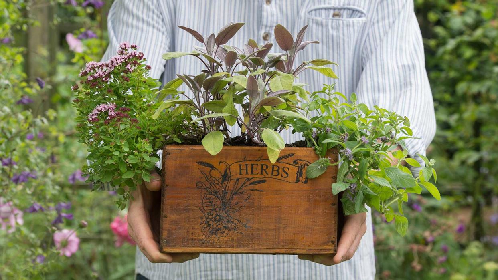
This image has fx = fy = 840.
Range to the flower cluster located at (112, 65)?
A) 0.28 m
B) 0.61 m
C) 1.30 m
C)

distance camera the wooden planter box located at (246, 203)
A) 1.28 m
B) 0.68 m
A)

I'm trying to tell which is farther from the camera, the spot at pixel (357, 148) or the spot at pixel (185, 10).
A) the spot at pixel (357, 148)
B) the spot at pixel (185, 10)
B)

I'm wondering how far the flower cluster located at (112, 65) is from the wooden planter box located at (246, 203).
A) 0.30 m
B) 0.20 m
A)

Looking at this photo, what's the depth of the spot at pixel (389, 4)?
A) 1.58 m
B) 3.00 m
C) 0.84 m
D) 5.70 m
A)

Compute the norm of the vector from the spot at pixel (356, 21) to the spot at pixel (185, 10).
A) 1.09 m
B) 0.33 m
C) 0.60 m
B)

